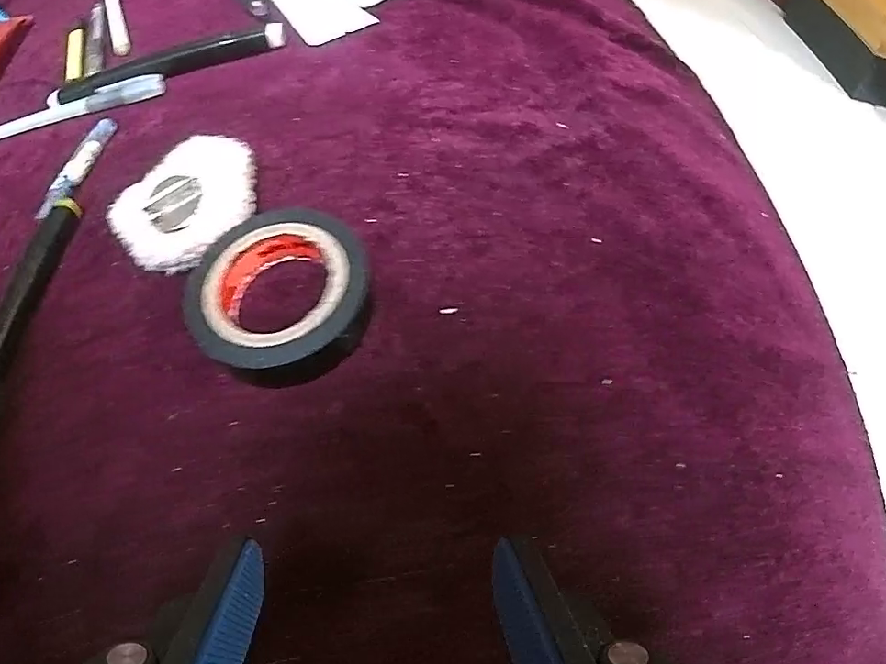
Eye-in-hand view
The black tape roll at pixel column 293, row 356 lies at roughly 6.5 inches from the camera.
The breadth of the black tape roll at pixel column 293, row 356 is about 2.4 inches.
